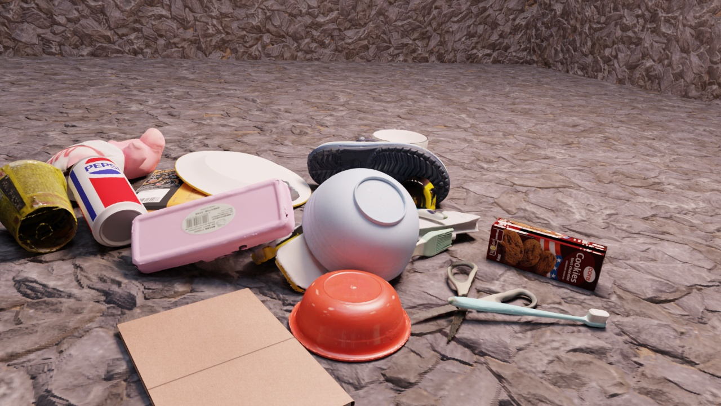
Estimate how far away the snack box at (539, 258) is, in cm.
68.3
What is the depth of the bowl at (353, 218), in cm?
62.4
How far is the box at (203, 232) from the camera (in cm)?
66.1
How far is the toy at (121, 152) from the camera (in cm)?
84.1
